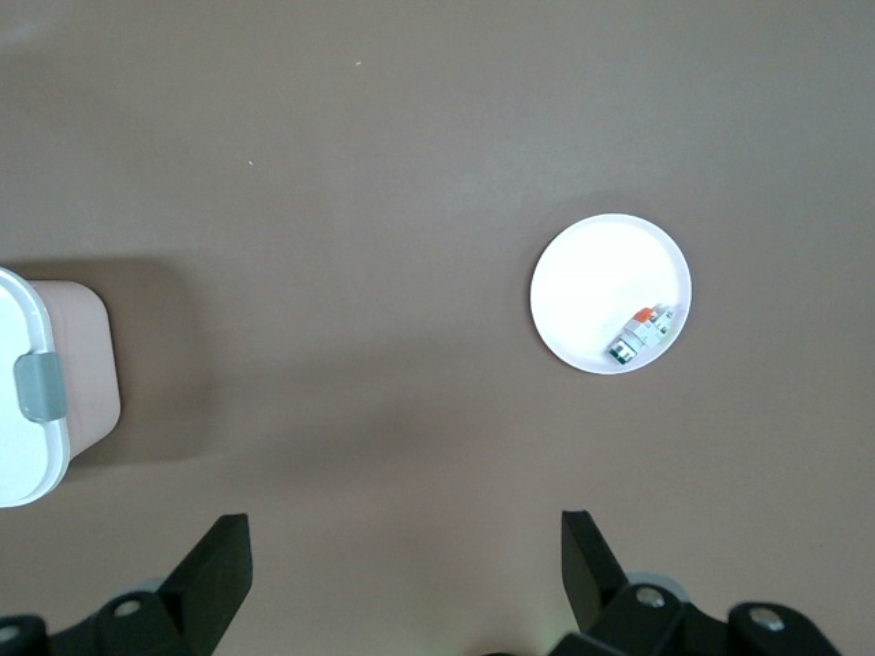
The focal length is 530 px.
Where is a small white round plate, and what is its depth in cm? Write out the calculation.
Location: (611, 265)
Opposite edges: (531, 293), (691, 293)
Size in the image = 691 - 531 = 160 px
Real size: about 18.5 cm
Depth = focal length * real size / size in the image = 530 * 18.5 / 160 = 61.3 cm
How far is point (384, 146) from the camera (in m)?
0.605
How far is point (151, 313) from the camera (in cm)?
63.6
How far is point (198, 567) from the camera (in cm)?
11.9
